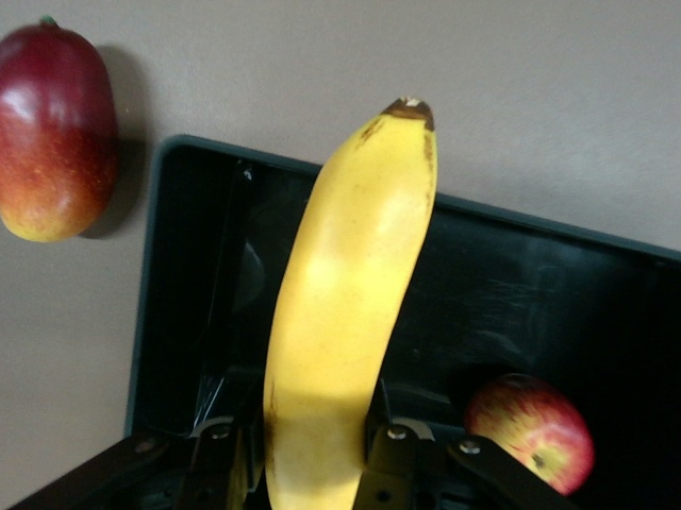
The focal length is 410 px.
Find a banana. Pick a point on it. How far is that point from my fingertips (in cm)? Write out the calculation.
Where the fingertips would meet: pixel (318, 415), depth ≈ 16.4 cm
Banana: pixel (347, 307), depth ≈ 11.7 cm
Ahead = object depth − fingertip depth = 11.7 − 16.4 = -4.7 cm
Right of the fingertips ≈ 1.1 cm
Down from the fingertips ≈ -4.9 cm
Distance = √(ahead² + right² + down²) = √((-4.7)² + 1.1² + (-4.9)²) = 6.9 cm
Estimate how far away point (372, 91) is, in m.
0.258
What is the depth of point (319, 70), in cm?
25.4
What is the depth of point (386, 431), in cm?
11.9
